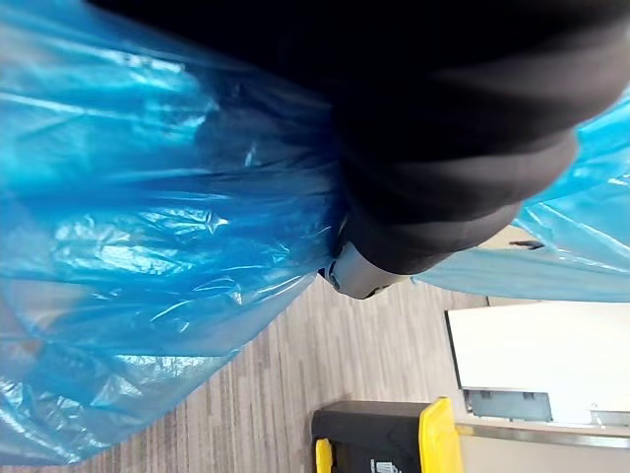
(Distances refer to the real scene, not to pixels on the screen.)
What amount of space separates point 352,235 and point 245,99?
52 mm

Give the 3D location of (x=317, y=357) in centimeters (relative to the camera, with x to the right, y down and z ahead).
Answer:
(-1.8, 38.9, 105.0)

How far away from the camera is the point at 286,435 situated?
3.048 ft

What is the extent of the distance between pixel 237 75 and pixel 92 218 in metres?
0.065

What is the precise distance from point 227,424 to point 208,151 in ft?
3.115

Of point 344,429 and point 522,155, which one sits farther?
point 344,429

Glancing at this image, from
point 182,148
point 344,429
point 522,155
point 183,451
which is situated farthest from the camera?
point 344,429

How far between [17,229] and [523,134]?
0.149 m

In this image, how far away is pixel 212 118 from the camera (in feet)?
0.284

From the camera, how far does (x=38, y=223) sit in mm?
103

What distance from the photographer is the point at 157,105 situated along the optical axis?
3.23 inches

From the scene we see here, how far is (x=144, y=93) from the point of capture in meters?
0.080

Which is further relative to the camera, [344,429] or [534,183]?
[344,429]

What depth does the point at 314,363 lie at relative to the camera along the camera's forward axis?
3.404ft

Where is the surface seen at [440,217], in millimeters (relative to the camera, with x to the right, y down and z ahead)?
(31, -8, 78)

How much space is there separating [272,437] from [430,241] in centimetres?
101.9

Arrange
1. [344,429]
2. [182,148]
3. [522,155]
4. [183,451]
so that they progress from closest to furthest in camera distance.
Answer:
[522,155] → [182,148] → [183,451] → [344,429]

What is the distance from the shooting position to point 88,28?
7.0 centimetres

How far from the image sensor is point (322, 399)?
3.394ft

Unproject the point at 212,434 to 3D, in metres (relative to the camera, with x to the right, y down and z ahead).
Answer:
(-0.301, 0.510, 0.817)

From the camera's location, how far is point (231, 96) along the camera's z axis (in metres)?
0.084

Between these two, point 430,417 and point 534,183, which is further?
point 430,417

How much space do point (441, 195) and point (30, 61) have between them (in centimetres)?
10.3
